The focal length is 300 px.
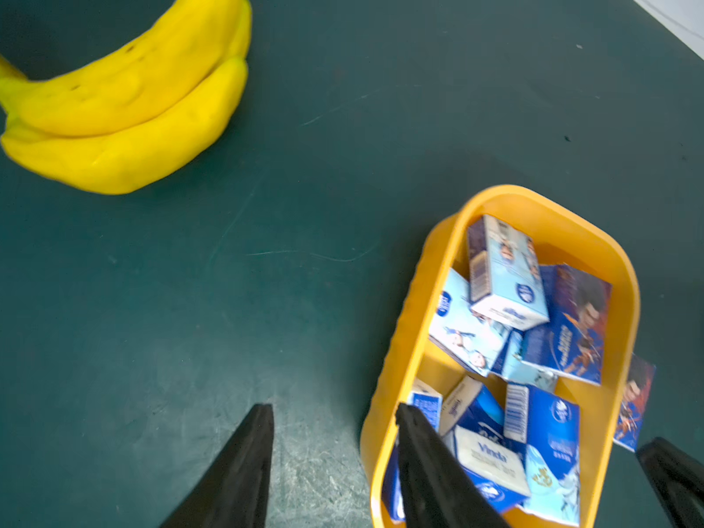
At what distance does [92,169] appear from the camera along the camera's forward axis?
158 millimetres

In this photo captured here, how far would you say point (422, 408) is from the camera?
0.659 feet

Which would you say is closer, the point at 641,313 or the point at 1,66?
the point at 1,66

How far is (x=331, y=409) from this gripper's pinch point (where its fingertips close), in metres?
0.151

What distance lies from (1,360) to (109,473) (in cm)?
9.9

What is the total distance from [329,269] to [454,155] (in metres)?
0.150

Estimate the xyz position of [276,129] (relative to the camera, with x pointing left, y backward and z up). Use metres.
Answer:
(0.061, -0.231, 0.101)

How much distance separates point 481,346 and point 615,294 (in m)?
0.109

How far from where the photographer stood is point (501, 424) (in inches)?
9.41

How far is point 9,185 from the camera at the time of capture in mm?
186

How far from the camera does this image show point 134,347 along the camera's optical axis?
0.202 m

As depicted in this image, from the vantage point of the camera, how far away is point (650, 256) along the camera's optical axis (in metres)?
0.323

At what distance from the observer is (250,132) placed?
22.6 cm

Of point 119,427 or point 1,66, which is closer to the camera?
point 1,66

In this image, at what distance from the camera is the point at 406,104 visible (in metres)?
0.261

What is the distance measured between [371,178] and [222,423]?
0.697ft

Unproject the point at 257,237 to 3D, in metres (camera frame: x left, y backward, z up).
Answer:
(0.074, -0.225, 0.019)

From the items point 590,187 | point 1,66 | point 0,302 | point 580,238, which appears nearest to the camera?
point 1,66

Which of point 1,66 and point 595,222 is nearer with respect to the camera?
point 1,66

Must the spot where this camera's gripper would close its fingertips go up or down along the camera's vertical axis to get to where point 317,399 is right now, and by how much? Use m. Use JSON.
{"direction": "down", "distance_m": 0.051}

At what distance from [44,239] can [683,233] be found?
0.585m

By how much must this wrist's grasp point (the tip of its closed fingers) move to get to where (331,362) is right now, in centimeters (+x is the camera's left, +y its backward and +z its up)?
(1.2, -14.0, -2.4)

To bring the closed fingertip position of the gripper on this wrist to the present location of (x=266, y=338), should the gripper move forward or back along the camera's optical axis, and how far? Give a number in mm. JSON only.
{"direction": "forward", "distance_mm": 128}

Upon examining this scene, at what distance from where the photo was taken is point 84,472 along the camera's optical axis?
7.55 inches

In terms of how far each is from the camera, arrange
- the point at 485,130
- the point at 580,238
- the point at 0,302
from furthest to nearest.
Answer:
the point at 485,130 → the point at 580,238 → the point at 0,302

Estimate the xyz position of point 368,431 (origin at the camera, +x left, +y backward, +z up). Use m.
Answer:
(-0.011, -0.207, -0.108)

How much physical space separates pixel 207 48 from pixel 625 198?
0.400m
